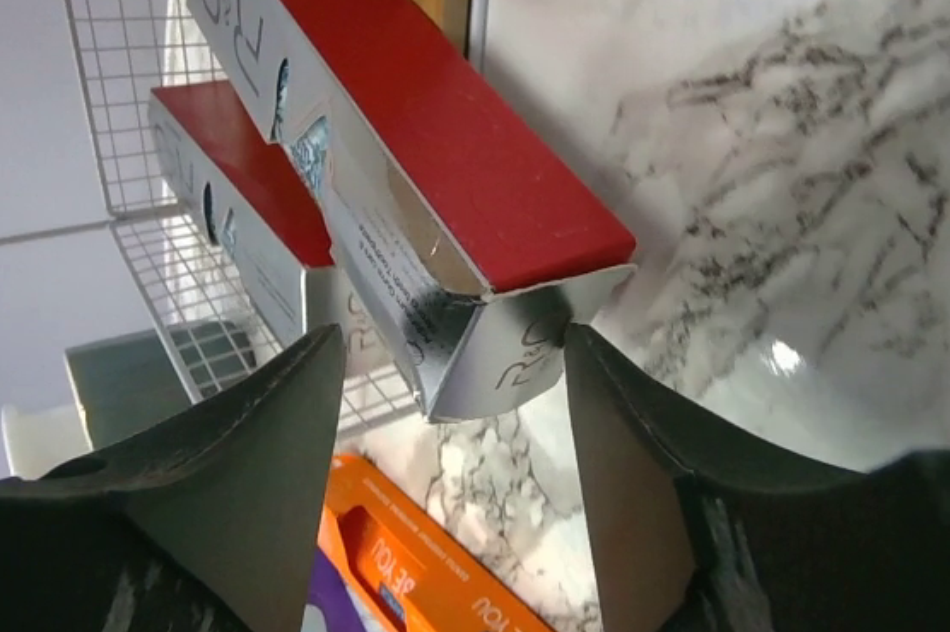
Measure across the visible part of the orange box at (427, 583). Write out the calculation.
True size ≈ 4.6 cm
Edge pixels: (387, 627), (461, 547)
Size in pixels = √((461 − 387)² + (627 − 547)²) = 109 px
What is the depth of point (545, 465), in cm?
21.9
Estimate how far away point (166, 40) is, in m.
0.501
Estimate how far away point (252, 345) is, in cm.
47.9
